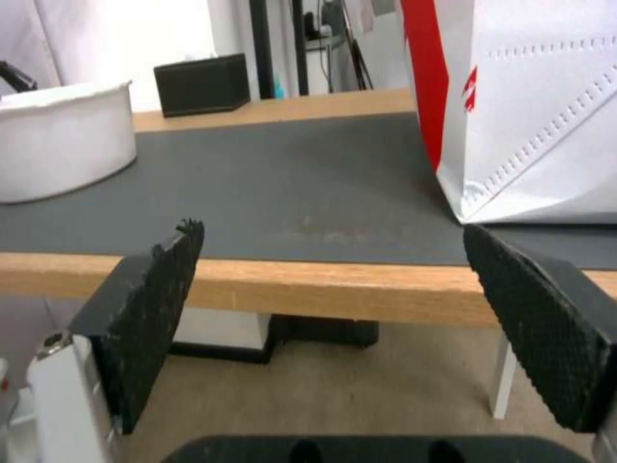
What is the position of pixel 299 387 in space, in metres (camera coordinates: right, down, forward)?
(-0.034, 0.426, 1.140)

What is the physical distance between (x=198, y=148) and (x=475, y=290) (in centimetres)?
46.5

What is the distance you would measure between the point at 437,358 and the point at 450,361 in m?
0.04

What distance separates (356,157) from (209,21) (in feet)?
2.14

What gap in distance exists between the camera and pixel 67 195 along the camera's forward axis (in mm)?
438

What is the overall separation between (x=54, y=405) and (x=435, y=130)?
270mm

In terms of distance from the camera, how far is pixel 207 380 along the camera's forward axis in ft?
4.03

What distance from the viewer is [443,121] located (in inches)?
9.94

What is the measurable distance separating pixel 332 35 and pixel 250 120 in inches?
80.78

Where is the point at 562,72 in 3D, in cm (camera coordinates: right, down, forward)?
(17.1, -8.1, 21.0)

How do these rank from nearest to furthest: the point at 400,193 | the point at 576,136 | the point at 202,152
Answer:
1. the point at 576,136
2. the point at 400,193
3. the point at 202,152

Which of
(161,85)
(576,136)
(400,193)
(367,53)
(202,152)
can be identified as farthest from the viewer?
(367,53)

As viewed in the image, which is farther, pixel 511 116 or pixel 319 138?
pixel 319 138

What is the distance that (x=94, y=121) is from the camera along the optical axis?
41.6 centimetres

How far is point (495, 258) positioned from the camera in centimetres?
10.4

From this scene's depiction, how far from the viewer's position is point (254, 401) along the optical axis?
1124mm

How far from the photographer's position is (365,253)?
25.8 centimetres

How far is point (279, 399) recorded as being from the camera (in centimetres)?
111.7

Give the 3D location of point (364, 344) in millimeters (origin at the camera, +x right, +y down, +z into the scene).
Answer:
(215, 333, 1225)

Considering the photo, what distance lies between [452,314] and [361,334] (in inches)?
39.90

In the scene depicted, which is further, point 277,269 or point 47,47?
point 47,47

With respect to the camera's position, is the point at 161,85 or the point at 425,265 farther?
the point at 161,85

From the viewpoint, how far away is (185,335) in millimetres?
1322
